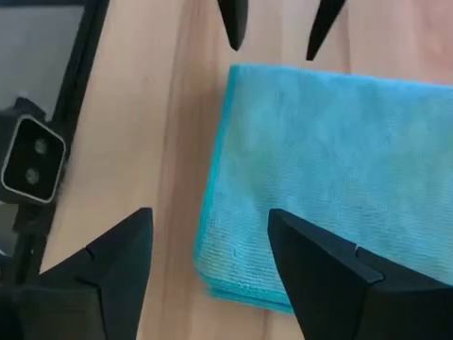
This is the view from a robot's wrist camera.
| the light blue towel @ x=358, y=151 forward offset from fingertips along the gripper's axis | 7.8 cm |
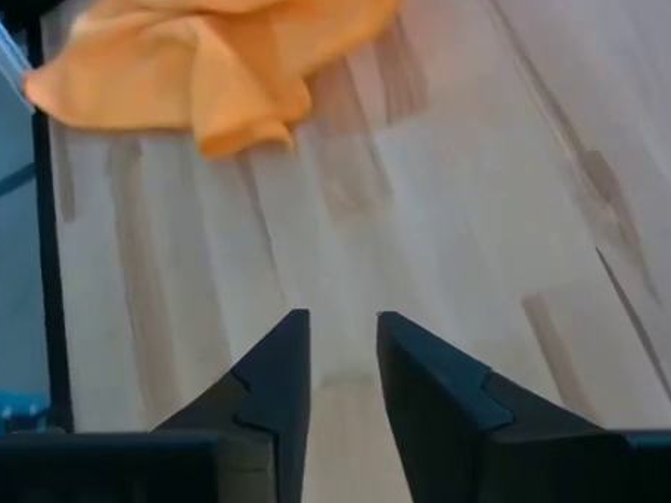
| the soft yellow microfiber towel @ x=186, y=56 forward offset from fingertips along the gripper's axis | 30.4 cm |
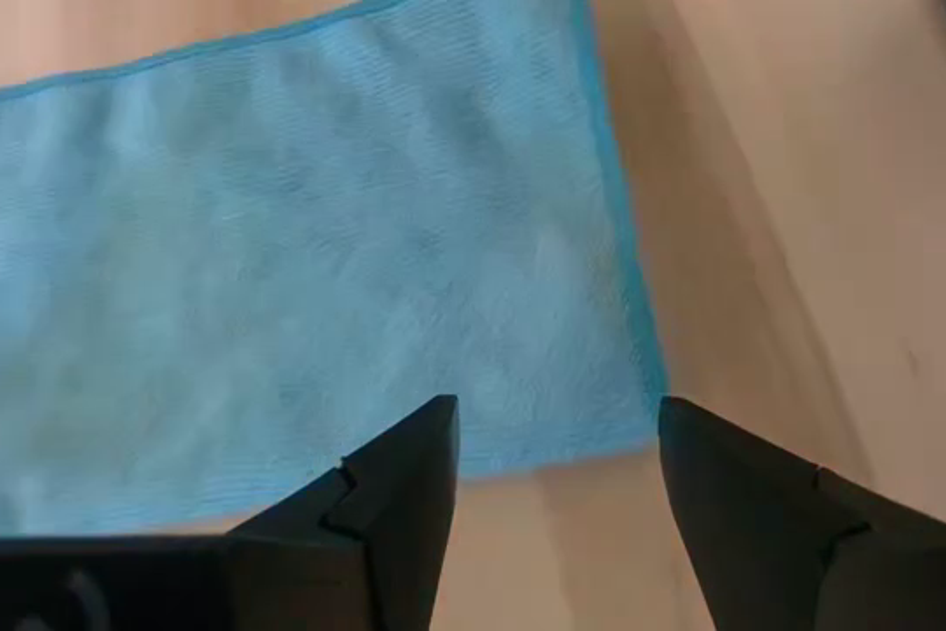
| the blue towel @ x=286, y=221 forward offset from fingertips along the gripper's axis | 7.1 cm |
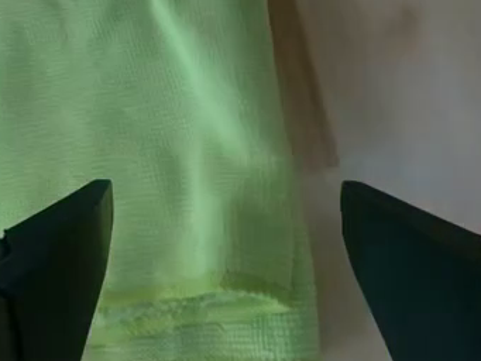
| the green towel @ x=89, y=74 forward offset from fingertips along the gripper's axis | 6.5 cm |
